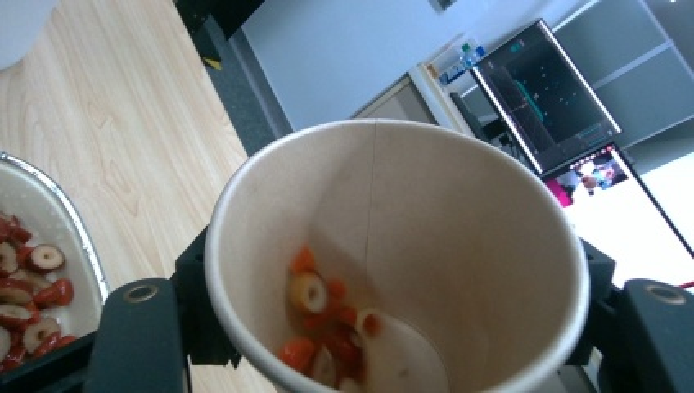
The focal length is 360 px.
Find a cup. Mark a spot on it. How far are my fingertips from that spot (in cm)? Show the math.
Where the fingertips would meet: pixel (374, 217), depth: about 11.2 cm
Cup: pixel (457, 213), depth: about 10.1 cm
Ahead = object depth - fingertip depth = 10.1 - 11.2 = -1.1 cm
Right of the fingertips: about 2.3 cm
Down from the fingertips: about -0.2 cm
Total distance = sqrt(ahead^2 + right^2 + down^2) = sqrt((-1.1)^2 + 2.3^2 + (-0.2)^2) = 2.6 cm
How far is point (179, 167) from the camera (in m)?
0.405
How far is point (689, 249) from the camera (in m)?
1.313
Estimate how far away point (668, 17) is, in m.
1.577
